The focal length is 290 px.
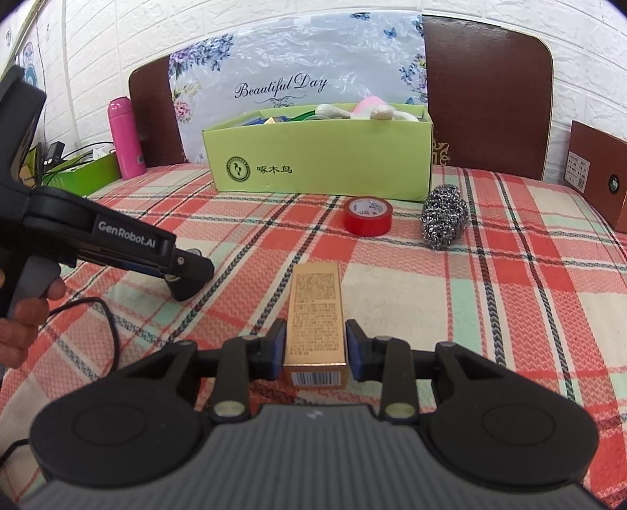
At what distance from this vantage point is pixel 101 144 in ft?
2.029

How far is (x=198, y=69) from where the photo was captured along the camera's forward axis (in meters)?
0.443

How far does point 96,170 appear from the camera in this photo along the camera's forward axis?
508 mm

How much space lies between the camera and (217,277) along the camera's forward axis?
226 mm

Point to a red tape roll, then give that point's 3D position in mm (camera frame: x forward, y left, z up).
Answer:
[367, 216], at (255, -48, 33)

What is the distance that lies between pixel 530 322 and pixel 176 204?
0.412m

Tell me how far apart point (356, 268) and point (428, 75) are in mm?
331

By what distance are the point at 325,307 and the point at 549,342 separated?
15.5 centimetres

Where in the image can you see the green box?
(321, 165)

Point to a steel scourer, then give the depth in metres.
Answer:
(444,219), 0.225 metres

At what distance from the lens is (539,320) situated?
0.510 ft

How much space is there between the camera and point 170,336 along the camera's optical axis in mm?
176

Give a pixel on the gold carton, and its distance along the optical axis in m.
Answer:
[315, 325], 0.127 m

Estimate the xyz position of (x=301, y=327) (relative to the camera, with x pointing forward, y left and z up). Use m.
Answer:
(0.127, 0.006, -0.033)

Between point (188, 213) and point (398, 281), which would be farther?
point (188, 213)

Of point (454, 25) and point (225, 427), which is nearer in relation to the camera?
point (225, 427)

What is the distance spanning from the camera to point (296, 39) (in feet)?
1.227

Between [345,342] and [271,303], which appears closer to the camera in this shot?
[345,342]

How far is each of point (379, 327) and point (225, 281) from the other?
12.2 cm

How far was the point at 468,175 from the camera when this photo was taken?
35.5cm

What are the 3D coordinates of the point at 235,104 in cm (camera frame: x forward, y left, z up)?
(46.8, 14.2, 27.2)
